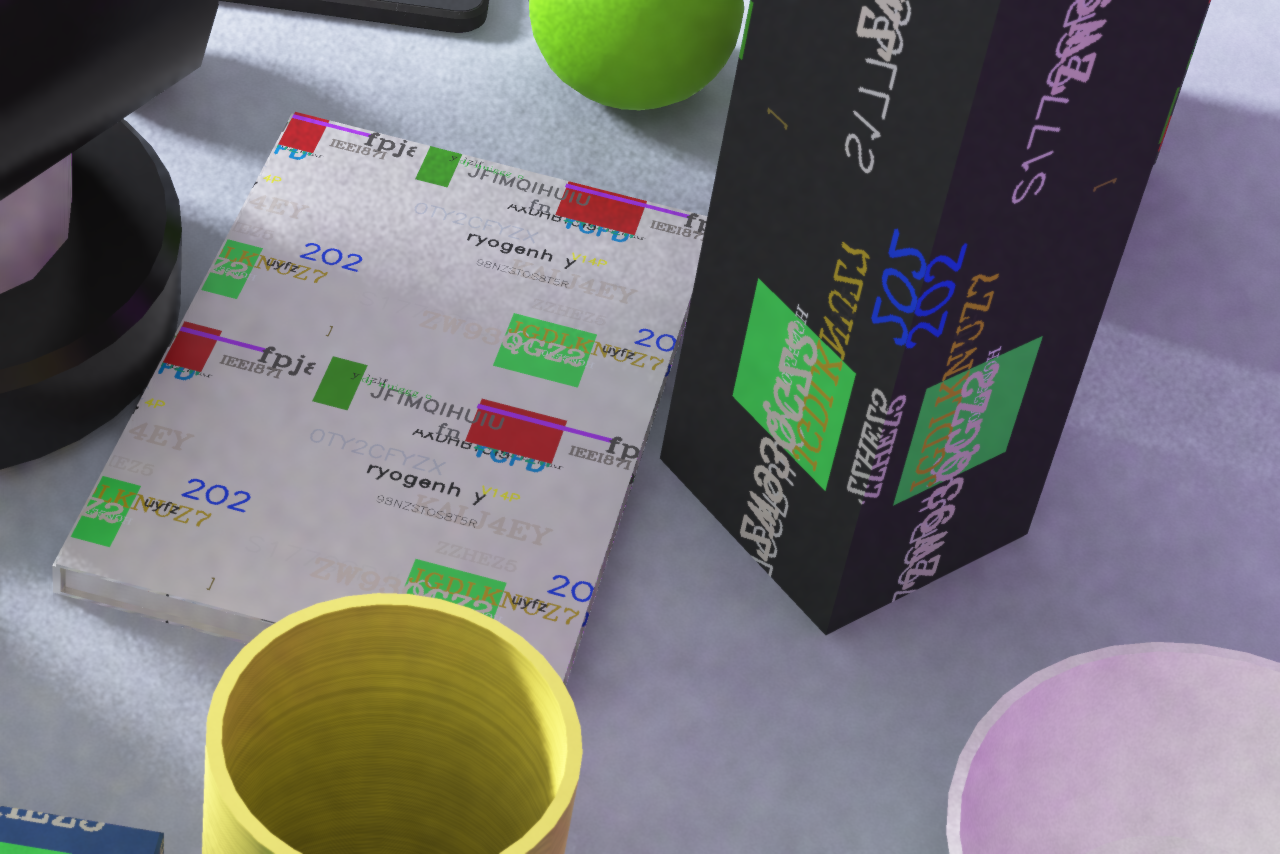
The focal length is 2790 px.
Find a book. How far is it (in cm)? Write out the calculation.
Position in the image: (395, 397)
Edges: (168, 347), (635, 472)
Span in pixels = √((635 - 168)² + (472 - 347)²) = 483 px
Physical span ≈ 12.8 cm
Depth = focal length · physical span / span in pixels = 2790 · 12.8 / 483 = 73.9 cm
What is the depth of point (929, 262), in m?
0.62
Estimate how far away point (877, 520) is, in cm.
68.5
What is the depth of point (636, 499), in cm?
73.4
